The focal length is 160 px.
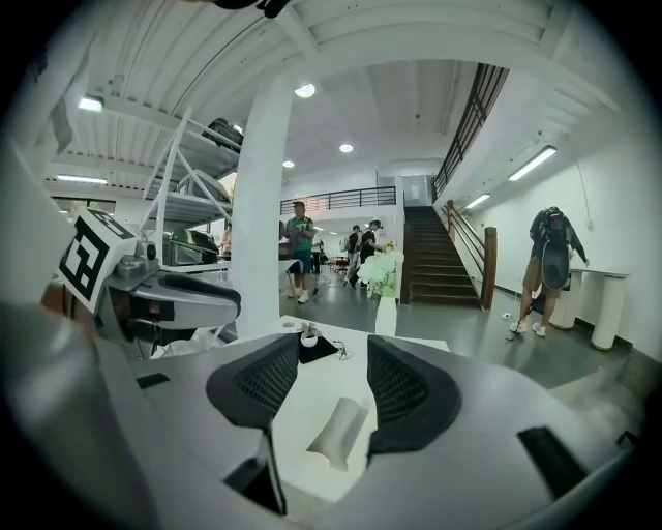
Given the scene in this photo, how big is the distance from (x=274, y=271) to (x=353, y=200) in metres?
5.822

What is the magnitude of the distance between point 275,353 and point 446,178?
550.9cm

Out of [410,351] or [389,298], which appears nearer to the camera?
[410,351]

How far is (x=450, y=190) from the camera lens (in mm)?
3269

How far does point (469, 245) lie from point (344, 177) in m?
5.397

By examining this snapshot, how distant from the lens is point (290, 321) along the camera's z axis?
0.778 metres

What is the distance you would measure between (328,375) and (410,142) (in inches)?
270.94

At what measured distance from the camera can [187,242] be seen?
30.14 inches

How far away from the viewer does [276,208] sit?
1074 millimetres

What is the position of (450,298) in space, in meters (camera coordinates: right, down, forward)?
(1.962, 0.642, 2.219)

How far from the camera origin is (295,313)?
2178mm

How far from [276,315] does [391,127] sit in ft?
19.647

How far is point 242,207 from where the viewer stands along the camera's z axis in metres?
0.915

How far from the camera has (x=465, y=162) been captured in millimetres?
2181

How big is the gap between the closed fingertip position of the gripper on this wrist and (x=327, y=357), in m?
0.483

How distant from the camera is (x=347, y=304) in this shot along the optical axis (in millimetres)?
2537

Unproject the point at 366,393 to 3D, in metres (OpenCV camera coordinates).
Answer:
(0.089, 0.351, 0.334)

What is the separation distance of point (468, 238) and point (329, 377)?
149.12 inches

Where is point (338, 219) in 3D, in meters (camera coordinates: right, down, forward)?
(0.250, -1.654, 6.323)

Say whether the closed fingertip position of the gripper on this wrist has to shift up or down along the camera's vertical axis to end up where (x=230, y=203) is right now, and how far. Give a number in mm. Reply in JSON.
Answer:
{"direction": "up", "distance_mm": 506}

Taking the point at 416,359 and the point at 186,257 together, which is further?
the point at 186,257

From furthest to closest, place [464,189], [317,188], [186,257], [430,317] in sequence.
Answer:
[317,188] > [464,189] > [430,317] > [186,257]

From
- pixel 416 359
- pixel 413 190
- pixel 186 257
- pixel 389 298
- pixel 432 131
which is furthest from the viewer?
pixel 413 190

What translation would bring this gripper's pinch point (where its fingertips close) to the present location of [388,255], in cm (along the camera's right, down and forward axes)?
(18.4, -6.9, 37.5)

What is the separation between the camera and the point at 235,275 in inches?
37.68

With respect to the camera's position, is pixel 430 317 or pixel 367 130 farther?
pixel 367 130

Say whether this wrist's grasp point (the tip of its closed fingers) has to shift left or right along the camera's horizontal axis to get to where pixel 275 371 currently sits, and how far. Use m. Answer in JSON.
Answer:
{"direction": "left", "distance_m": 0.023}
